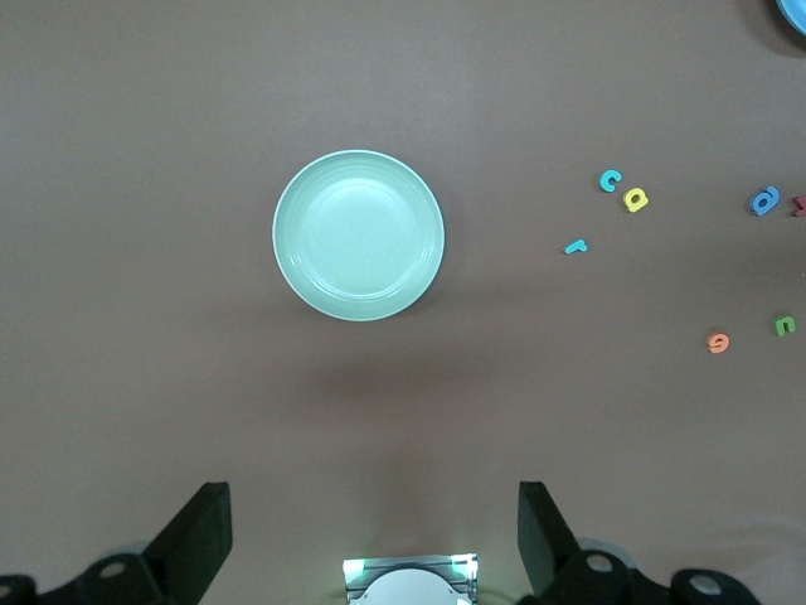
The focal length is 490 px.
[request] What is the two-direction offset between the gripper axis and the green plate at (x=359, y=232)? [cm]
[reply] Left by 4.7cm, up by 11.5cm
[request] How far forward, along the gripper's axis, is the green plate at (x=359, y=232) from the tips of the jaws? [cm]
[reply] Roughly 43.2cm
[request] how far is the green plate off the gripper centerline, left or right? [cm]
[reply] Left by 4.7cm
